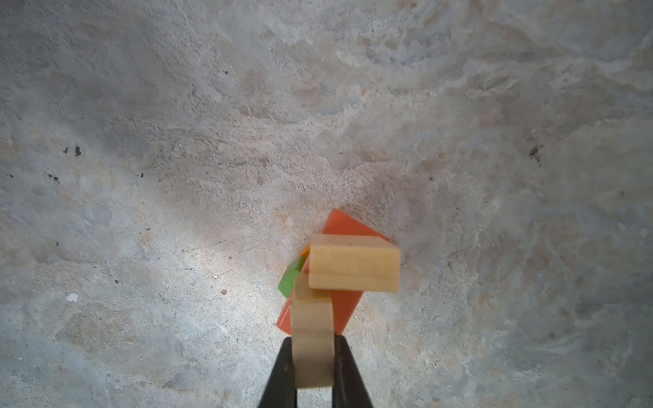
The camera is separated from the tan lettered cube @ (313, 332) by 7.6 cm.
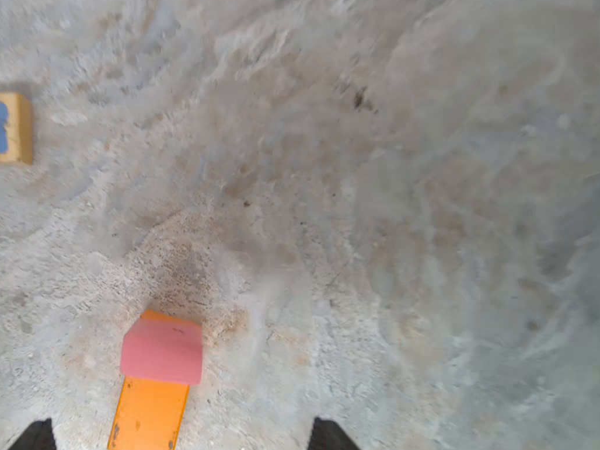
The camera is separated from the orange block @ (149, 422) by 16.0 cm.
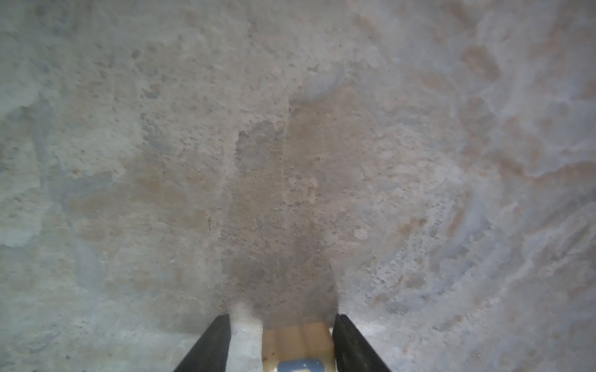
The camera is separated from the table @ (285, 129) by 8.4 cm.
